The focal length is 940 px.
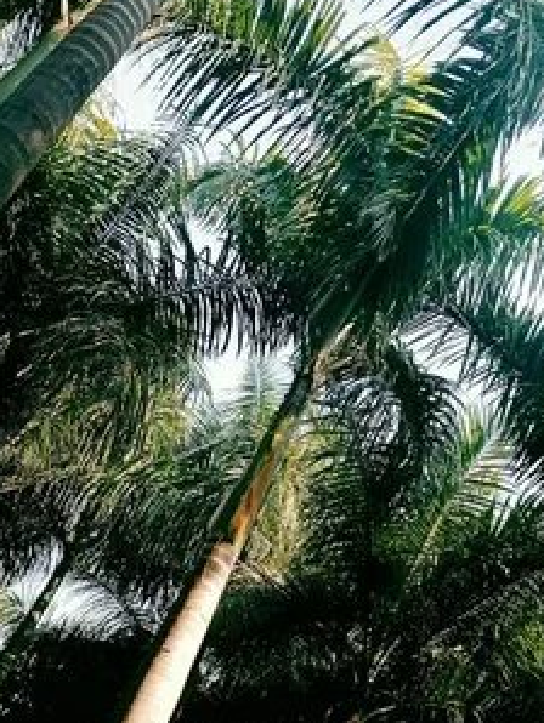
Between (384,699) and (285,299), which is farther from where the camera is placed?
(384,699)

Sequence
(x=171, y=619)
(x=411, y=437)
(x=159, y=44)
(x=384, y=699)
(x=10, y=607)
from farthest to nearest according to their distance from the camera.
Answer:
1. (x=10, y=607)
2. (x=384, y=699)
3. (x=411, y=437)
4. (x=159, y=44)
5. (x=171, y=619)

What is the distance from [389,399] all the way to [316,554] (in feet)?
10.6

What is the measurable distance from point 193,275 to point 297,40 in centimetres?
232

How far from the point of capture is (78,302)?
794 centimetres

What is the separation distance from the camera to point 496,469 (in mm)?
10366

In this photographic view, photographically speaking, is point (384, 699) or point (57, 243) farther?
point (384, 699)

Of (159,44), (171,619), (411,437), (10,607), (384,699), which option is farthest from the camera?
(10,607)

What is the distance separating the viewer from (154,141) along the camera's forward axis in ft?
27.8

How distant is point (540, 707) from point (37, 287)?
749 centimetres

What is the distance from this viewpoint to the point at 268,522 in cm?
1068

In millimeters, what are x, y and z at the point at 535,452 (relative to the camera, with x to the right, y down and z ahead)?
(2283, 798, 8148)

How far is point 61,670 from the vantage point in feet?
46.9

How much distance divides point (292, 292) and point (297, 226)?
0.52 metres

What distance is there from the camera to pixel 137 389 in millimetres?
8103

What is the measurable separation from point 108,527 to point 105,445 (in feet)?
7.43

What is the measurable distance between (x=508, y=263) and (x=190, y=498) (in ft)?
12.7

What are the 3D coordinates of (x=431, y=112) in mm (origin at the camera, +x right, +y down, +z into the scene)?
(967, -1507, 5843)

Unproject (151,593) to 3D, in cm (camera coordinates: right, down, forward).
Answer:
(-168, 325, 1291)

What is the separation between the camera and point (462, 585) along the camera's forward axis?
9.42 m

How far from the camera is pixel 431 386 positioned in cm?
750

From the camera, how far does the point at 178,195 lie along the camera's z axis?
8327 millimetres

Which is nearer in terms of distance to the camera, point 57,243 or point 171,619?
point 171,619
